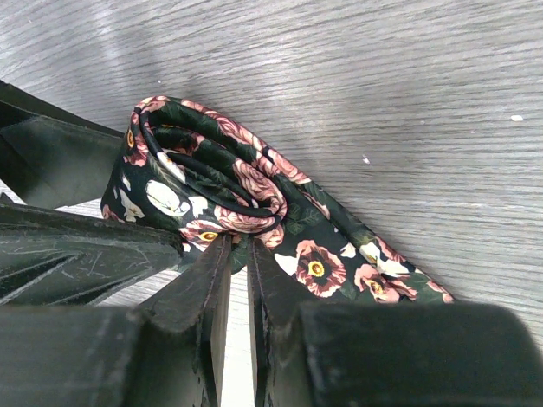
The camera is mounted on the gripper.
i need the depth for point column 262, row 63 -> roughly 14.1 cm
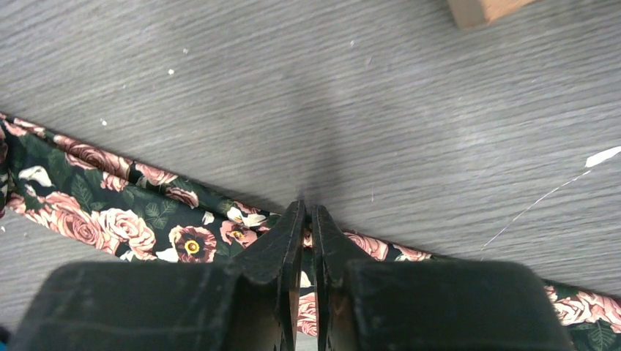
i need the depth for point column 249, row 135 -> roughly 14.3 cm
